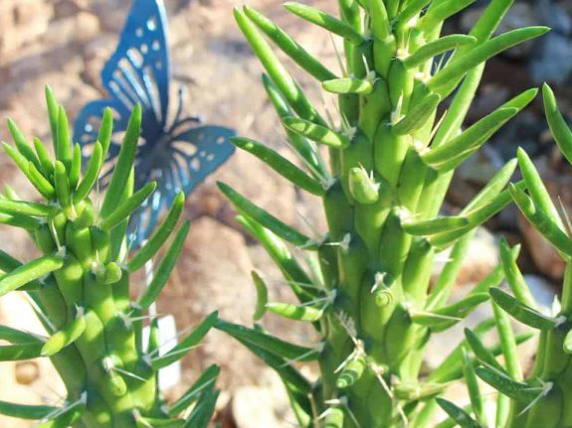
Question: what depth is the butterfly wing located at 134,73 at
In centimeters, please.
Answer: around 59.5cm

Question: how far away is the plastic plant tag located at 164,349 from the camera in this shot
In centimeters, please.
Answer: around 56.9cm

Question: How far off is the metal butterfly ornament from whoever took this picture? In centimeters, please.
Answer: around 61.9cm

Question: How much is the distance from the butterfly wing located at 134,73 to the metal butterfly ornament located at 160,133? In centimeters, please.
Answer: around 3.3cm

